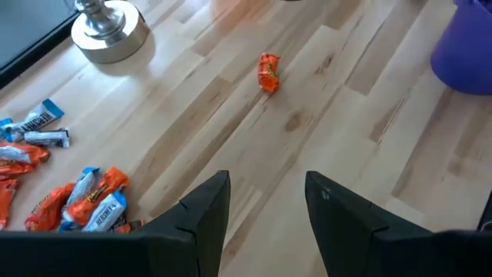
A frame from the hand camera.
Question: Move the jaws to point at the orange-red candy bar at pixel column 43, row 219: how far each way, in millimetres? Format: JSON Use signs: + is right and down.
Answer: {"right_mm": -275, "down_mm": 149}

Question: What's the remaining forward stroke to the orange-red candy bar at pixel column 43, row 219, in millimetres? Format: JSON
Answer: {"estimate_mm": 166}

